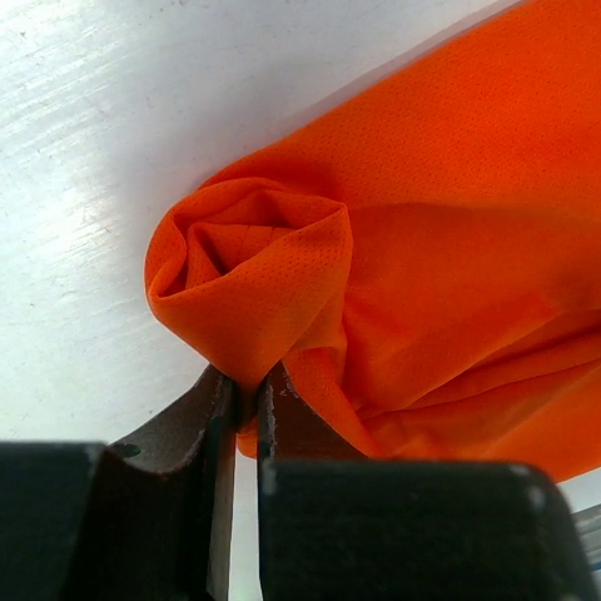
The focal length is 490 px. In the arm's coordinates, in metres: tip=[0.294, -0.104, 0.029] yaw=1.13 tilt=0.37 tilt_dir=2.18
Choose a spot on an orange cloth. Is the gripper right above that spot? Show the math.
Orange cloth: at (447, 253)
Where the gripper would land: (245, 328)
Offset right in the image ~ 0.067 m
Offset up in the image ~ 0.024 m
Image right, in the arm's axes = (cos(yaw), sin(yaw)) = (cos(1.13), sin(1.13)) = (0.427, 0.904)
Image up, in the arm's axes = (-sin(yaw), cos(yaw)) = (-0.904, 0.427)
Move = offset right * image right + offset up * image up = 0.067 * (0.427, 0.904) + 0.024 * (-0.904, 0.427) = (0.007, 0.071) m
Goal = tip + move = (0.294, -0.104) + (0.007, 0.071) = (0.301, -0.033) m
Distance to move = sqrt(0.007**2 + 0.071**2) = 0.071 m
Lined up (within 0.02 m)? 0.071 >= 0.02, so no
